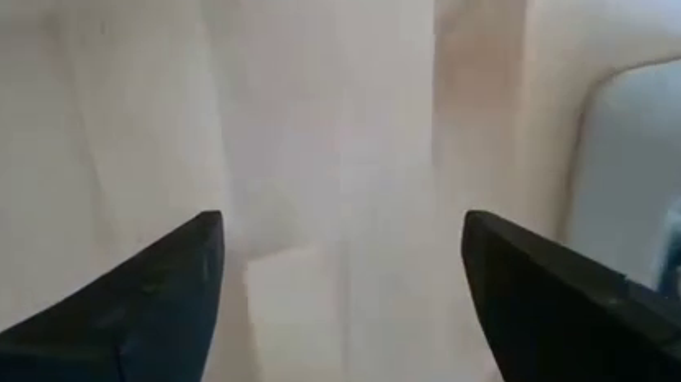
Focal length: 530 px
Input: What advance is still needed to bring the fingertips level with the white tray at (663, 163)?
Output: About 4.8 inches
Input: Tell me the sideways distance I'd have to cover to line up with the white tray.
Output: Right 6.0 inches
